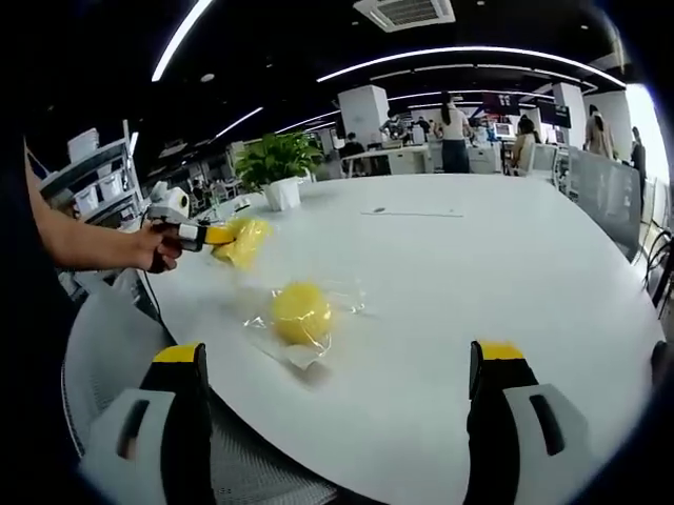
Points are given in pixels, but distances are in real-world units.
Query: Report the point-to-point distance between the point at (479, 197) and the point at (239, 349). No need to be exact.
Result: Approximately 779mm.
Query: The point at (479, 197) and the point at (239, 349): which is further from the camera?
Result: That would be the point at (479, 197).
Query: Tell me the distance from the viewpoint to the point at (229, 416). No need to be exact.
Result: Its depth is about 164mm.
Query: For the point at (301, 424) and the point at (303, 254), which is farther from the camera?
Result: I'd go with the point at (303, 254).
